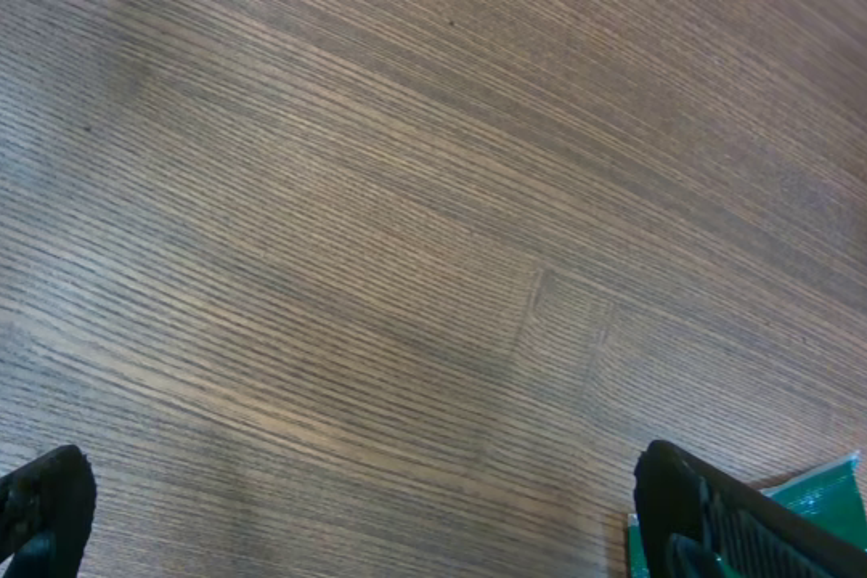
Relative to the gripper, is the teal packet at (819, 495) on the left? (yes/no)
No
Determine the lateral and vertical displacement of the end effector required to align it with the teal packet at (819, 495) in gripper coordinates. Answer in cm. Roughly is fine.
right 22, then down 12
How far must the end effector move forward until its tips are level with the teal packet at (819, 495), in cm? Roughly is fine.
11
